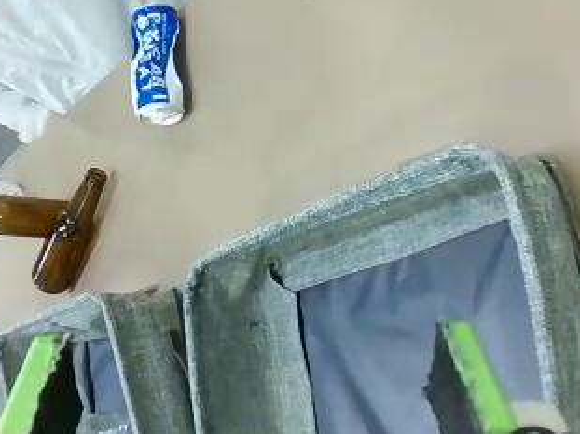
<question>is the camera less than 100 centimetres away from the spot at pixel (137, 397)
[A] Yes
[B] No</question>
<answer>[A] Yes</answer>
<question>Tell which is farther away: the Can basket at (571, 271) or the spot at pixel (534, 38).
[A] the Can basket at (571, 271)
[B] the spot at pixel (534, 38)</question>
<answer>[B] the spot at pixel (534, 38)</answer>
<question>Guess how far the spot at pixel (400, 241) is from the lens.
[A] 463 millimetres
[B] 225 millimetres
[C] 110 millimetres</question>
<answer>[A] 463 millimetres</answer>
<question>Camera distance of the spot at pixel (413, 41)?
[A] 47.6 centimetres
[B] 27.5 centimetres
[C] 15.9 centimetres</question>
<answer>[A] 47.6 centimetres</answer>
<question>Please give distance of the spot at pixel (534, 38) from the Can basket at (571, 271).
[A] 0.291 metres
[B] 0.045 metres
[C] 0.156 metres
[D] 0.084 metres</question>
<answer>[C] 0.156 metres</answer>
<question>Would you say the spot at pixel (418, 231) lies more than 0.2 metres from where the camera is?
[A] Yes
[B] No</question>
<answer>[A] Yes</answer>
